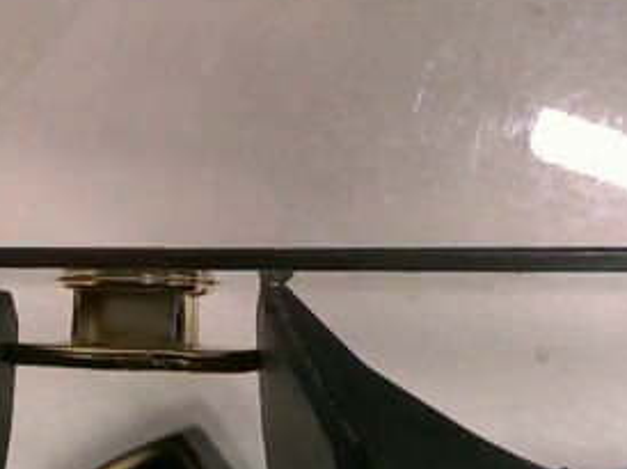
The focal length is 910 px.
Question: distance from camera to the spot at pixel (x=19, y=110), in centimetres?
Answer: 28.5 centimetres

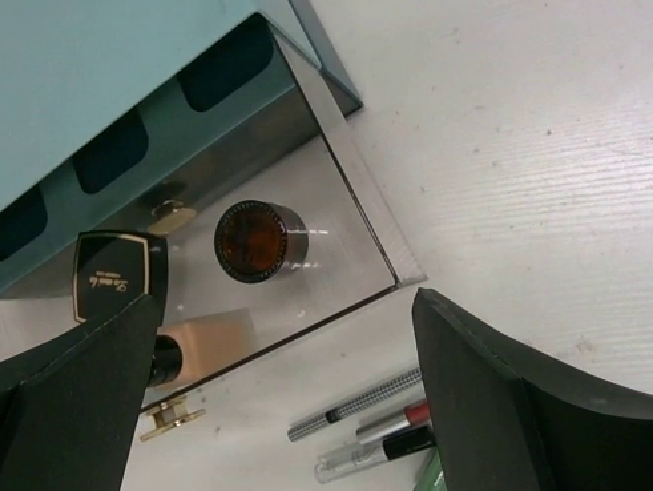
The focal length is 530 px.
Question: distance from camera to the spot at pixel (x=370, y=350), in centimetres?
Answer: 37.8 centimetres

